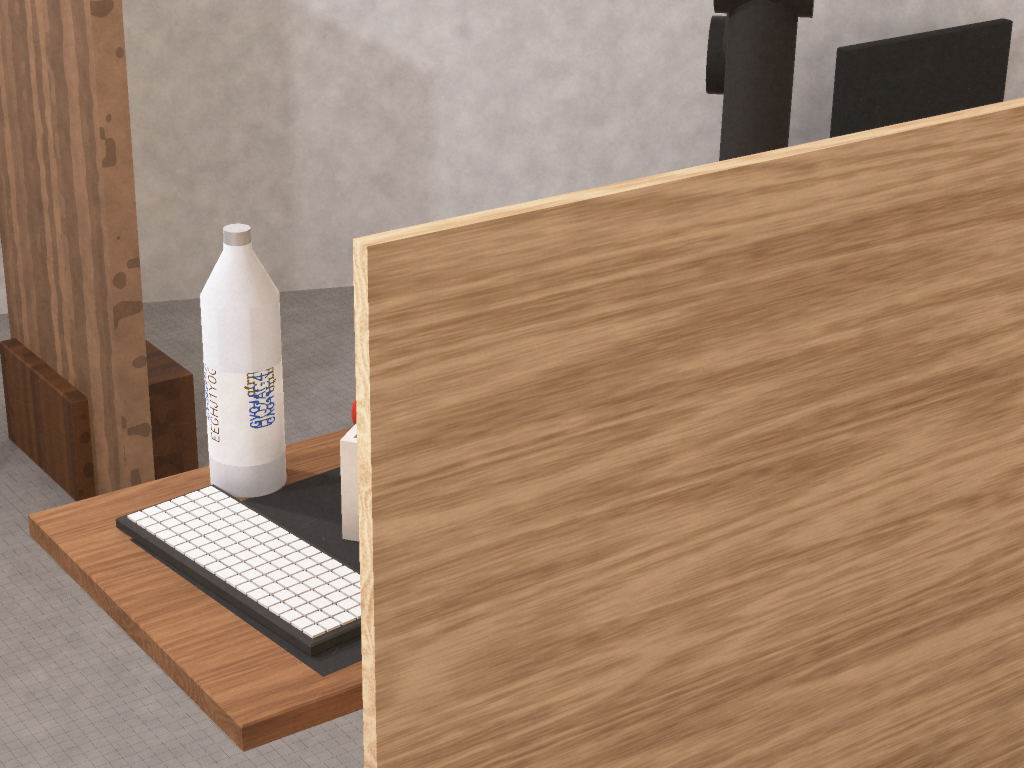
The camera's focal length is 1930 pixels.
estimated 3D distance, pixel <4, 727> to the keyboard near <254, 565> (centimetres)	143
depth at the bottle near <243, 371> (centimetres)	215
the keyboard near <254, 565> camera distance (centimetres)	203
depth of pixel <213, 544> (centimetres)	207
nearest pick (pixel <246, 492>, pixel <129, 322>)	pixel <246, 492>
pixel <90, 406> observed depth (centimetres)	394
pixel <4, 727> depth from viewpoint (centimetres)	327
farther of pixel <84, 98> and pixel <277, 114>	pixel <277, 114>
